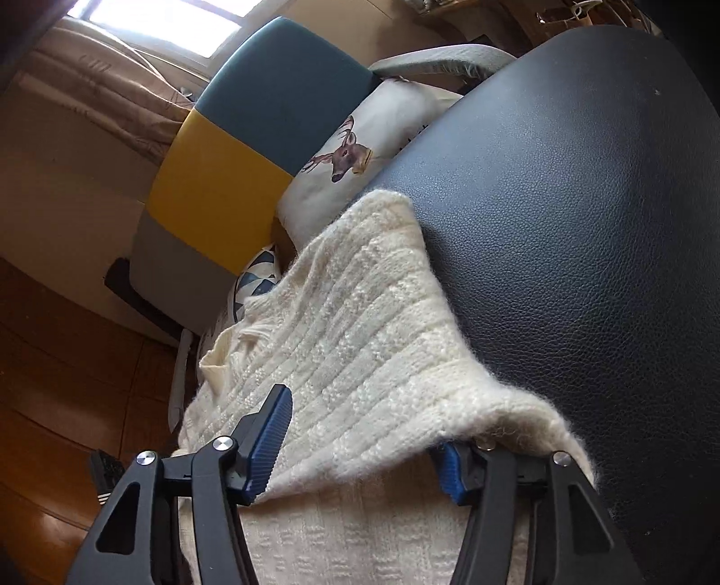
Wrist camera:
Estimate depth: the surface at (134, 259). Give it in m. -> Looking through the camera, the surface at (134, 259) is about 0.783 m away.
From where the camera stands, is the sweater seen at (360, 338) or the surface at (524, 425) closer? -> In the depth comparison of the sweater seen at (360, 338) and the surface at (524, 425), the closer one is the surface at (524, 425).
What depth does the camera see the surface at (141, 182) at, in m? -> The distance between the lens and the surface at (141, 182) is 0.763 m.
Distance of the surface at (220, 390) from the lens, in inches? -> The range from the camera to the surface at (220, 390) is 11.3 in.
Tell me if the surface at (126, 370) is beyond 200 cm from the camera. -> No.
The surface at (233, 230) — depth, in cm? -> In this image, the depth of the surface at (233, 230) is roughly 76.2 cm.
